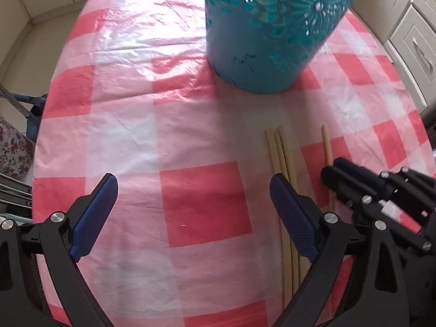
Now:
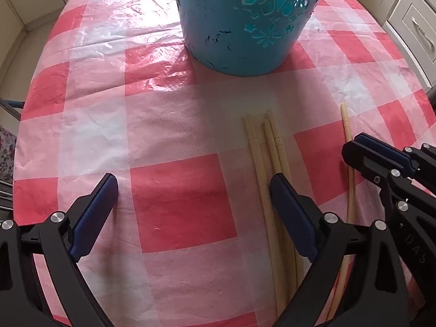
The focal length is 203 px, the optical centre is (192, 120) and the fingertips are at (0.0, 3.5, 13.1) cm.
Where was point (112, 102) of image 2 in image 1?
[141, 109]
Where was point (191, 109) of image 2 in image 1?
[215, 121]
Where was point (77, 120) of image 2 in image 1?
[106, 123]
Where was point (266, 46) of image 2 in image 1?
[284, 70]
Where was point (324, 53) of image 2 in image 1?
[329, 75]
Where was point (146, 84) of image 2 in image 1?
[173, 95]
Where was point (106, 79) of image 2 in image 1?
[134, 86]
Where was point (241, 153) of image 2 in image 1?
[258, 162]
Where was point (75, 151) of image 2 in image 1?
[104, 152]
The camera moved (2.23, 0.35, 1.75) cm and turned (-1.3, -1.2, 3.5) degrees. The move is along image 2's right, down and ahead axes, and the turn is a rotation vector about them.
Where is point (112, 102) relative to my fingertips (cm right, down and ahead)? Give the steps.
Match in image 1: (141, 109)
Lens distortion: too large to triangulate
Depth by eye ≈ 14.7 cm
Right of the camera ≈ -6.2 cm
Down from the camera ≈ -1.3 cm
From the fingertips = (right, down, depth) - fingertips = (-6.2, -1.3, 14.7) - (0.0, 3.5, 13.1) = (-6.2, -4.8, 1.6) cm
Would closing now pinch that exact spot? no
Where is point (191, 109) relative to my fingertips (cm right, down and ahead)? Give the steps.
Match in image 1: (215, 121)
Lens distortion: small
With the camera's turn undone = (215, 121) rotated by (1.3, 1.2, -3.5) degrees = (219, 115)
Disparity in x = 219 - 191 = 28 px
Pixels from centre = 219 - 192 = 27 px
Depth = (focal length · move right - pixels from centre · move ahead) / disparity = (203 · 2.23 - 27 · 1.75) / 28 = (452.69 - 47.25) / 28 = 405.44 / 28 = 14.5 cm
Right of the camera = (x - centre x) · depth / focal length = (191 - 192) · 14.5 / 203 = -0.1 cm
Down from the camera = (y - centre y) · depth / focal length = (109 - 120) · 14.5 / 203 = -0.8 cm
From the fingertips = (right, down, depth) - fingertips = (-0.1, -0.8, 14.5) - (0.0, 3.5, 13.1) = (-0.1, -4.3, 1.4) cm
Would closing now pinch that exact spot? no
